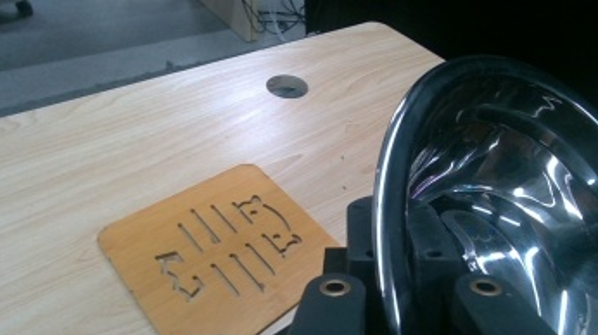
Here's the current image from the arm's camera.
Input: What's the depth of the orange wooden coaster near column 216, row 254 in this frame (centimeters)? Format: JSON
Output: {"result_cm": 28.2}
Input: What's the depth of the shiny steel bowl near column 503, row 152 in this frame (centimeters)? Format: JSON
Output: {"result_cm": 18.2}
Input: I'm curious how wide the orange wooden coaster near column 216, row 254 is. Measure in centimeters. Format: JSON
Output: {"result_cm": 13.8}
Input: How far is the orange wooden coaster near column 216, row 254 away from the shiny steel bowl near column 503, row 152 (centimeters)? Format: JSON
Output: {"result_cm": 21.1}
